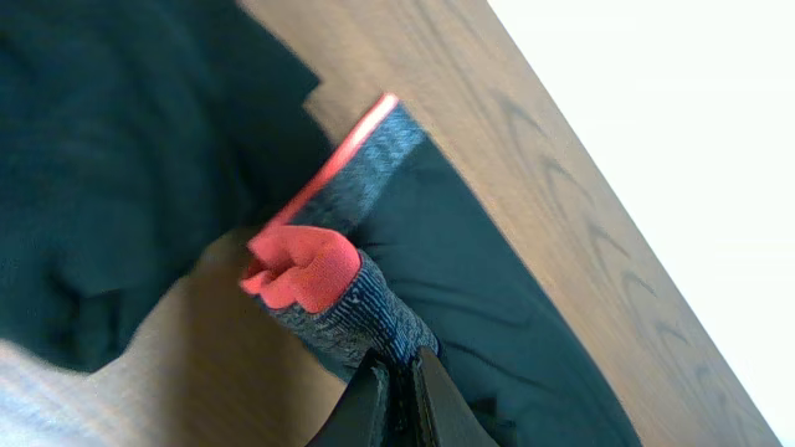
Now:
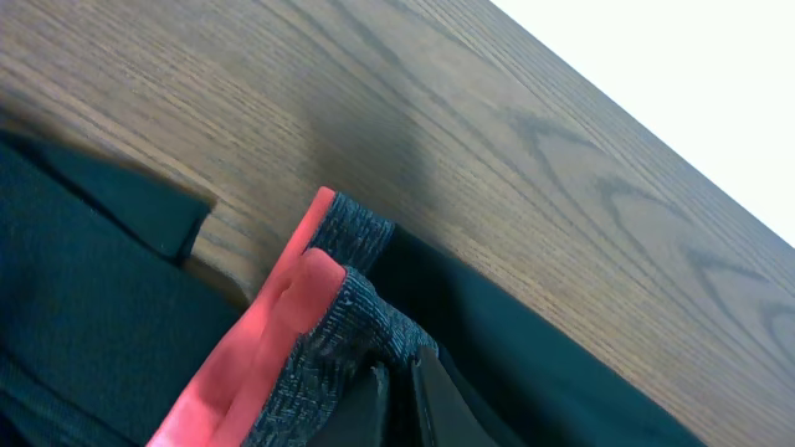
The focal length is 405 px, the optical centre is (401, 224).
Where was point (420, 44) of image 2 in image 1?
[451, 26]
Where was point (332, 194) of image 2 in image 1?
[390, 104]
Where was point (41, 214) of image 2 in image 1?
[244, 43]
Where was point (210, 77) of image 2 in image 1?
out of view
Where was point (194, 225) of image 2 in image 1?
[309, 89]
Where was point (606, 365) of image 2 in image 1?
[530, 270]
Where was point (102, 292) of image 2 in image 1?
[268, 104]
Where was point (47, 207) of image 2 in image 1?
[247, 41]
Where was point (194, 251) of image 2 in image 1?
[304, 107]
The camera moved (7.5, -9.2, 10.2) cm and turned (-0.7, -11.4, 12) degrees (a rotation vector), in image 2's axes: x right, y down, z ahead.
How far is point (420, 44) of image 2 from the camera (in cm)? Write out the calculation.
Same point in image 1: (451, 26)
Lens distortion: small
Without the rotation = (451, 26) rotated by (0.7, 11.4, -12) degrees = (490, -2)
Parallax in x = 490 - 420 = 70 px
Pixels from centre = 490 - 401 = 89 px
Depth = (focal length · move right - pixels from centre · move ahead) / parallax = (405 · 7.5 - 89 · 10.2) / 70 = (3037.5 - 907.8) / 70 = 2129.7 / 70 = 30.4 cm
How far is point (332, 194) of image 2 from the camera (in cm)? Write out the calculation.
Same point in image 1: (390, 104)
Lens distortion: small
Without the rotation = (390, 104) rotated by (0.7, 11.4, -12) degrees = (445, 94)
Parallax in x = 445 - 332 = 113 px
Pixels from centre = 445 - 401 = 44 px
Depth = (focal length · move right - pixels from centre · move ahead) / parallax = (405 · 7.5 - 44 · 10.2) / 113 = (3037.5 - 448.8) / 113 = 2588.7 / 113 = 22.9 cm
